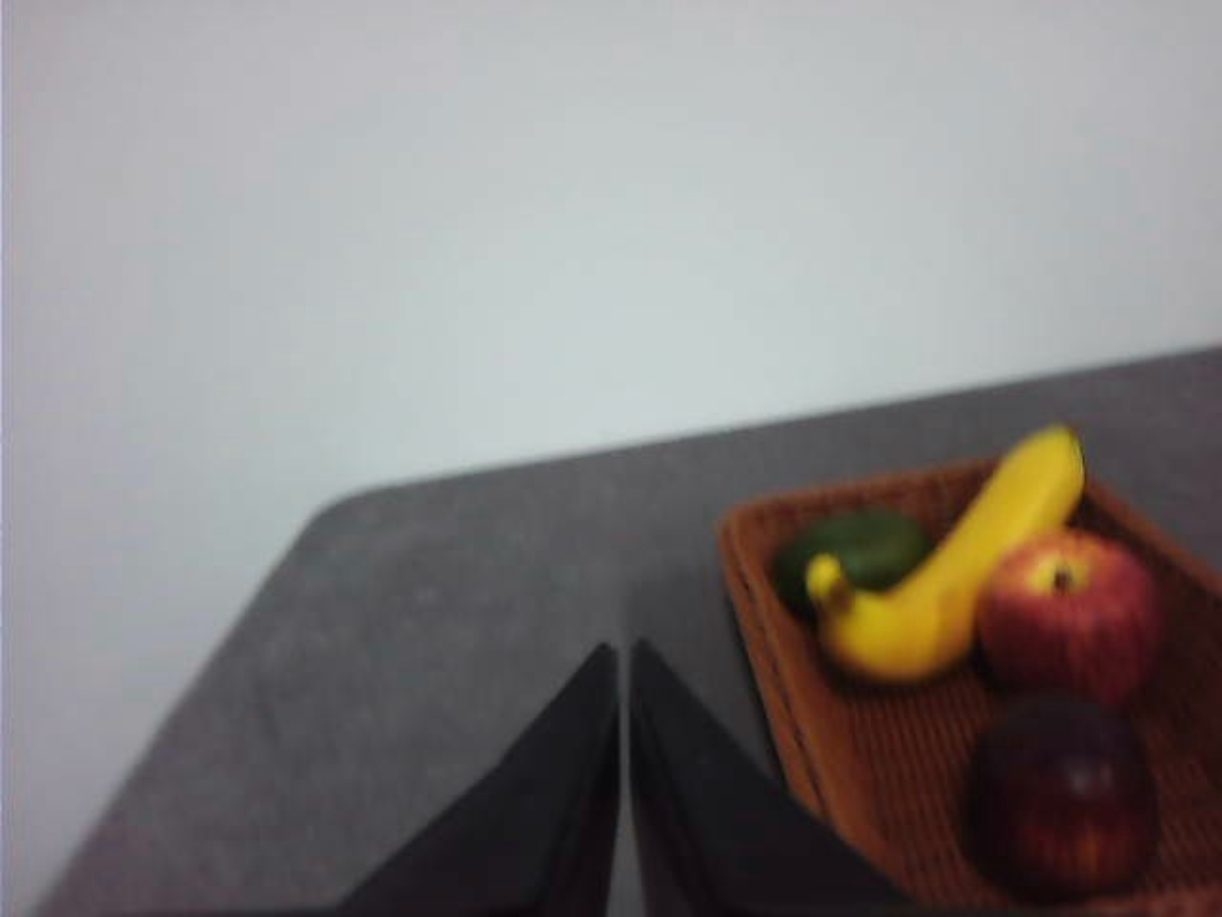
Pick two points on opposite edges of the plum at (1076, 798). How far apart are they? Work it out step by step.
Physical size ≈ 6.2 cm
Edge pixels: (961, 798), (1156, 798)
Size in the image = 1156 - 961 = 195 px
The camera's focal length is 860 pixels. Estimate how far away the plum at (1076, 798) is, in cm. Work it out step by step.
Distance from the camera = focal length × physical size / size in the image = 860 × 6.2 / 195 = 27.3 cm
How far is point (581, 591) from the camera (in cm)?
55.3
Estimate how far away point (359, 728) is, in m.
0.460
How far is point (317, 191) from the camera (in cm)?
66.9
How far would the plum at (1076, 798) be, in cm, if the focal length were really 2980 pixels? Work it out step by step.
Distance from the camera = focal length × physical size / size in the image = 2980 × 6.2 / 195 = 94.7 cm
